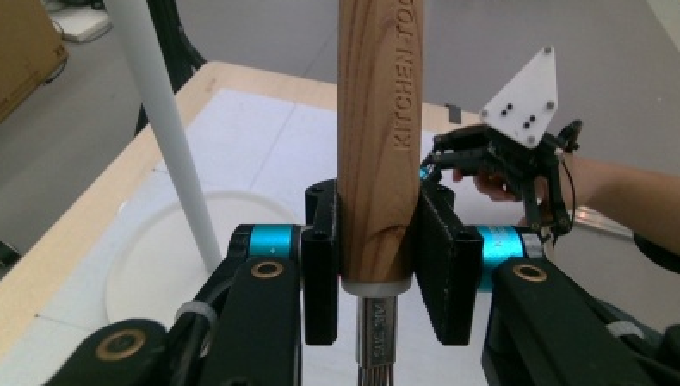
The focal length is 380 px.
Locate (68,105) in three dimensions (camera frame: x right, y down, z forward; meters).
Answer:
(-1.070, -0.342, 1.463)

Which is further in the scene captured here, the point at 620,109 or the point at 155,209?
the point at 620,109

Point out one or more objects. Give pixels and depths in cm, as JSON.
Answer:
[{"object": "wooden handle", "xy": [381, 118], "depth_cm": 9.0}]

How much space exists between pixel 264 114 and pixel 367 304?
51.3 cm

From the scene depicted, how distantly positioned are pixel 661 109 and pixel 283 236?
7.710ft

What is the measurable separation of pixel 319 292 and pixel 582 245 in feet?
4.536

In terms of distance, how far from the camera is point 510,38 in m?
2.132

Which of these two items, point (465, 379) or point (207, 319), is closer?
point (207, 319)

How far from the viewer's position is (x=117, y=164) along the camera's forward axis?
0.510m

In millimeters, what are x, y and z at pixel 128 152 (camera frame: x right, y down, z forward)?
(-299, -57, 525)

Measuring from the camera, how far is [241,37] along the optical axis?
74.68 inches

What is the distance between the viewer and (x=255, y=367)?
0.161 ft

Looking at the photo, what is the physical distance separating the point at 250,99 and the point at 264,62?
1268 millimetres

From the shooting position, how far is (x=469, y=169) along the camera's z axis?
0.370 meters

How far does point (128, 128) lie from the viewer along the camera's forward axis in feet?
4.621

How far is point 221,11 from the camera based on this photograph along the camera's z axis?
2069 millimetres

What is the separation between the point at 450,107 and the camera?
2.120 ft

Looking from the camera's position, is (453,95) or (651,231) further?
(453,95)
